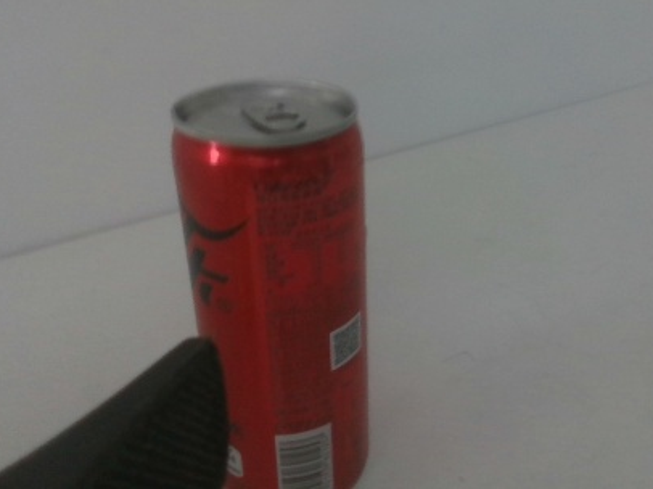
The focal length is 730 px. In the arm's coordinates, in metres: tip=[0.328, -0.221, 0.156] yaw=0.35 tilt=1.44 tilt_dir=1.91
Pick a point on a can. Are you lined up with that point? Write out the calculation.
Can: at (274, 280)
Where the gripper would land, going straight down: below the picture
Offset right in the picture: about -0.044 m
Offset up in the picture: about 0.090 m
Picture right, in the arm's axes = (cos(yaw), sin(yaw)) = (cos(0.35), sin(0.35)) = (0.939, 0.343)
Picture up, in the arm's axes = (-sin(yaw), cos(yaw)) = (-0.343, 0.939)
Move = offset right * picture right + offset up * picture up = -0.044 * (0.939, 0.343) + 0.090 * (-0.343, 0.939) = (-0.072, 0.069) m
New position = tip + move = (0.328, -0.221) + (-0.072, 0.069) = (0.256, -0.152) m
Distance to move = sqrt((-0.072)^2 + 0.069^2) = 0.100 m
Lined up (within 0.02 m)? 0.100 >= 0.02, so no
